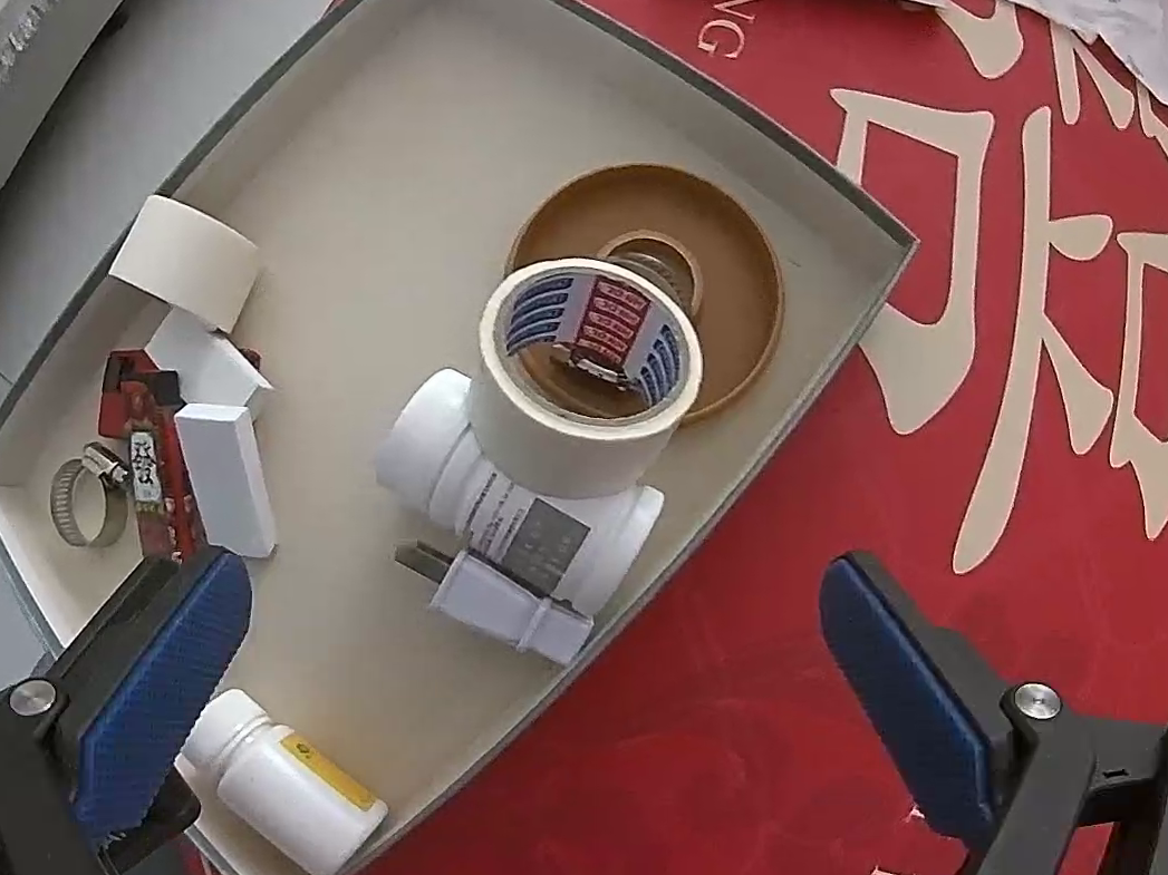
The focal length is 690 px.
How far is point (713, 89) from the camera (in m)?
0.195
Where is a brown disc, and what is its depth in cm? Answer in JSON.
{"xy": [664, 213], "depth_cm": 20.7}
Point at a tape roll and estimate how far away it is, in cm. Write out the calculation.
Position in the image: (614, 323)
Opposite edges: (572, 497), (601, 262)
Apparent size = √((601 − 572)² + (497 − 262)²) = 237 px
True size ≈ 5.8 cm
Distance from the camera = focal length × true size / apparent size = 690 × 5.8 / 237 = 16.9 cm
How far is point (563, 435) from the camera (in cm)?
14.4
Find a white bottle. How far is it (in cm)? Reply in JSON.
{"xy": [260, 766], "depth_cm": 16.4}
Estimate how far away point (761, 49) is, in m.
0.234
